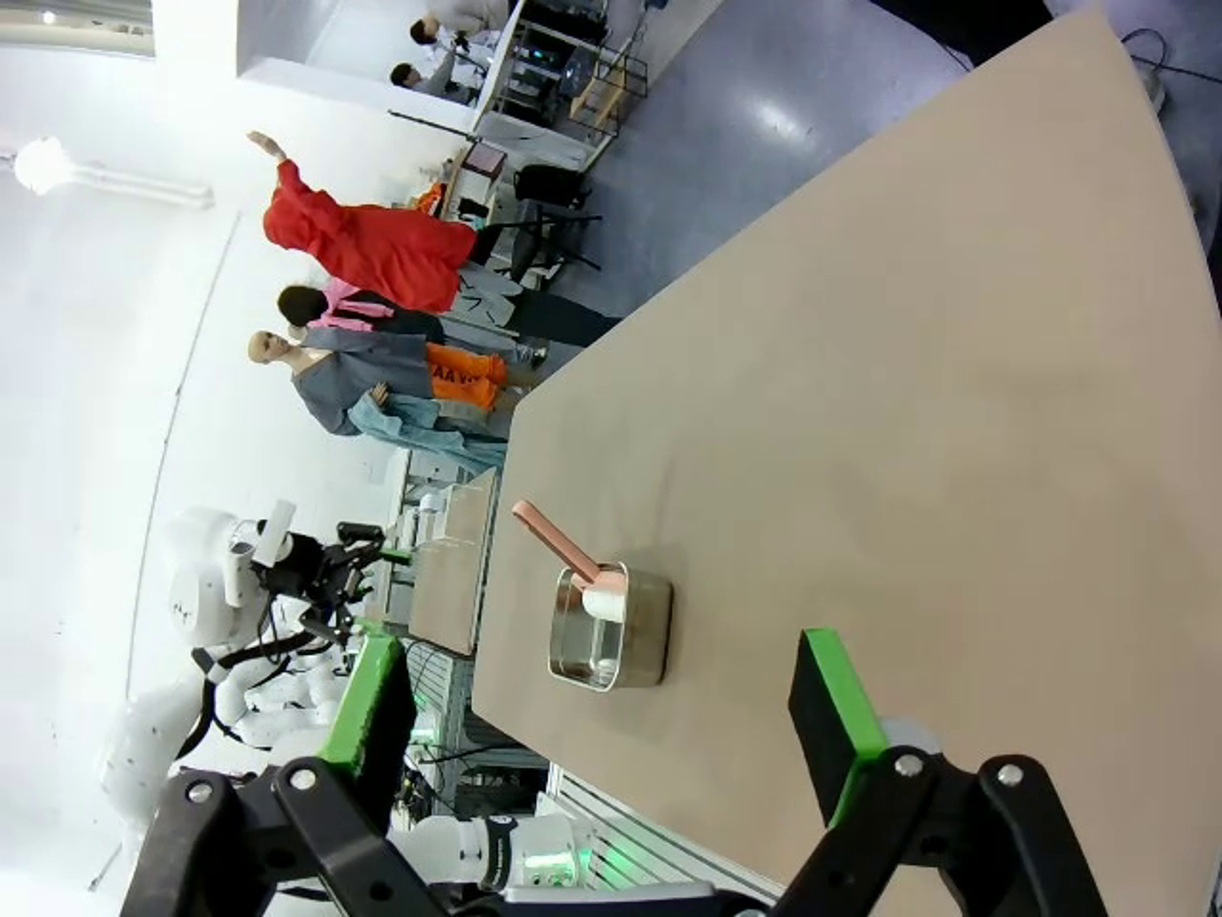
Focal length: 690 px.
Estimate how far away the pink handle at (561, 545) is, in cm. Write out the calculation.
Actual size ≈ 10.6 cm
Edge pixels: (516, 503), (594, 576)
Size in pixels = √((594 − 516)² + (576 − 503)²) = 107 px
Depth = focal length × actual size ÷ size in pixels = 690 × 10.6 ÷ 107 = 68.4 cm
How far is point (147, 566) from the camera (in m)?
3.966
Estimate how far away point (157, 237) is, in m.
4.200
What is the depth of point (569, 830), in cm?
101.7
